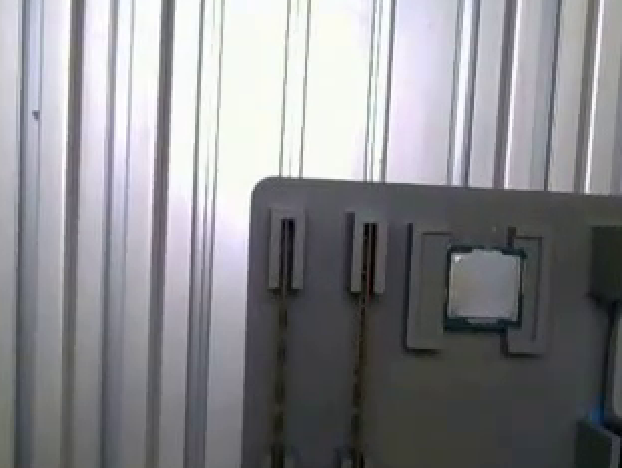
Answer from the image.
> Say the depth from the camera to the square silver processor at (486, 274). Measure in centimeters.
35.8 cm or so.
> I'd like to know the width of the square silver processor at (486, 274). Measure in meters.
Maybe 0.033 m.
